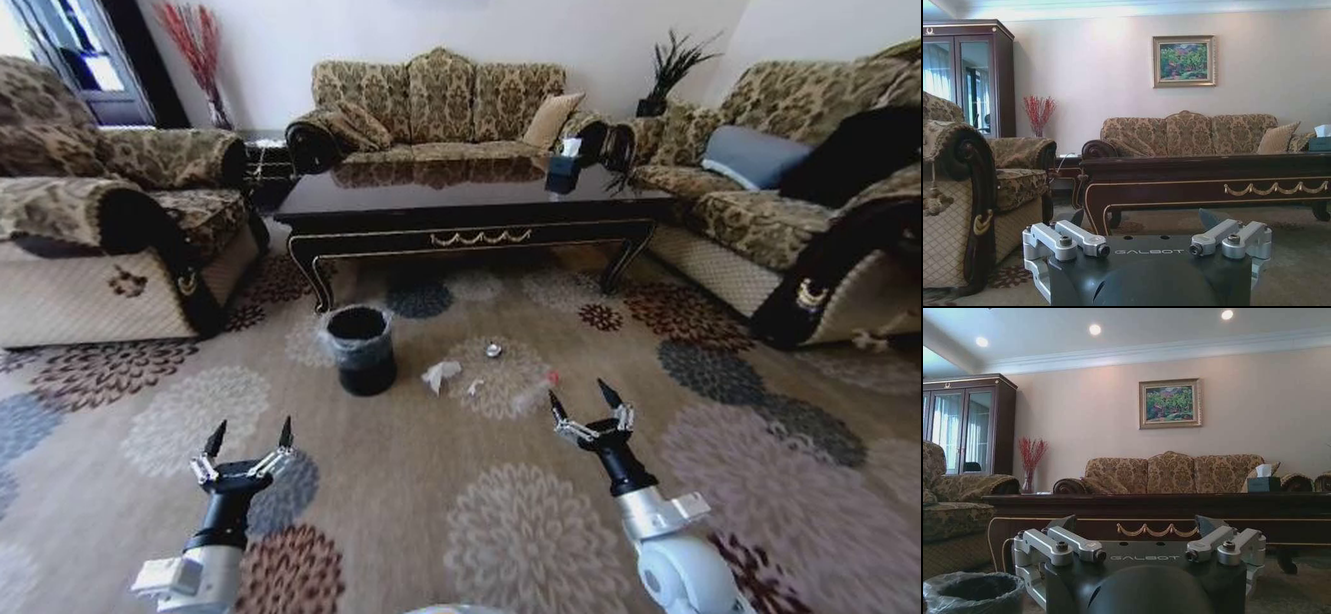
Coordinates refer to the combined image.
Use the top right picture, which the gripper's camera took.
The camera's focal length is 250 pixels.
Q1. how far away is pixel (968,11) from pixel (1196,216)
Give it in m. Digits only.
A1. 3.70

Q2. camera to pixel (1200,32) longer than camera to pixel (1279,271)? Return a boolean.
A2. True

Q3. What's the distance from my viewpoint to pixel (933,162) (m)? Digits only.
A3. 0.79

Q4. Compute the norm of the vector from pixel (1078,29) to pixel (1178,28). Give it in m. Digits only.
A4. 1.27

Q5. Find the distance between pixel (1196,216) and the camera. Give it in m. Digits only.
A5. 2.01

Q6. What's the depth of pixel (1178,28) in this frame (m)? Digits only.
A6. 3.17

